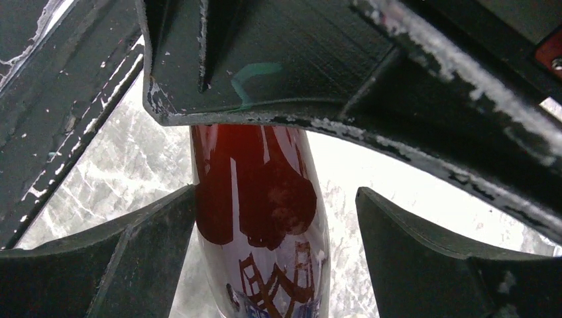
Input: What's the straight-line gap from fingertip to the dark wine bottle at pixel (x=262, y=225)?
a) 4 centimetres
b) 2 centimetres
c) 8 centimetres
Output: a
